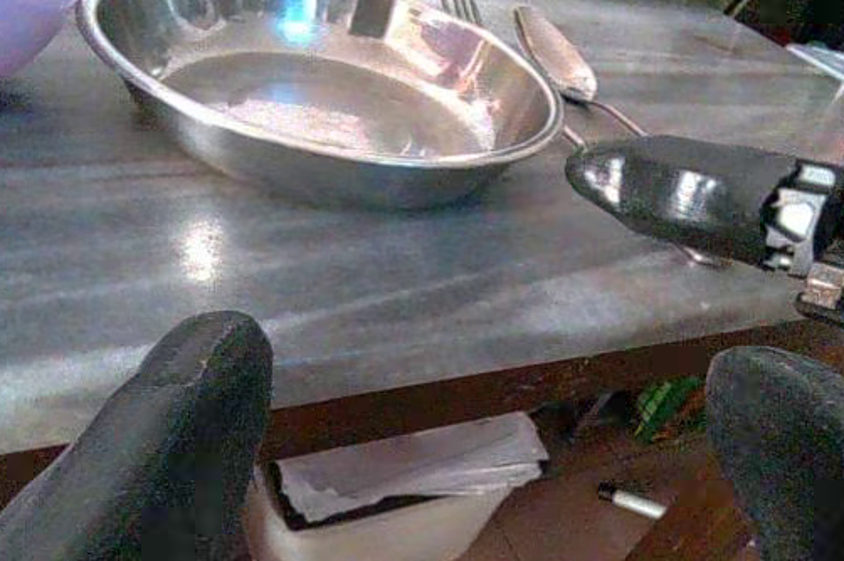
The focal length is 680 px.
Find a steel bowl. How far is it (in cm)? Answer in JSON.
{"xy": [323, 88], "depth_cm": 26.7}
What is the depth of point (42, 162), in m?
0.19
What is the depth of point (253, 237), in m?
0.19
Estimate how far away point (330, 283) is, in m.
0.18
